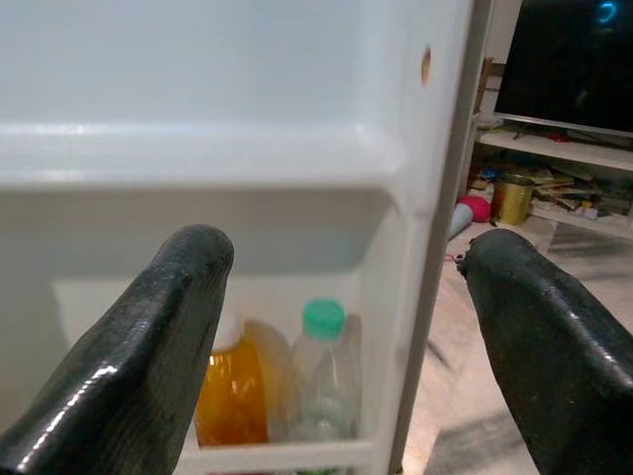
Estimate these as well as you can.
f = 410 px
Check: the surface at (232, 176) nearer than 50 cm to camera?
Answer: yes
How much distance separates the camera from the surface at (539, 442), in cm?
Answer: around 7.3 cm
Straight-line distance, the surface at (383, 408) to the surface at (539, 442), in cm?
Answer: around 19.6 cm
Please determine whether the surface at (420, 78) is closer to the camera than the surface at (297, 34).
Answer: yes
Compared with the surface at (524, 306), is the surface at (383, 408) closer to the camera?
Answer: no
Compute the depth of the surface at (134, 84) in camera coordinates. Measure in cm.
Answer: around 21.5 cm
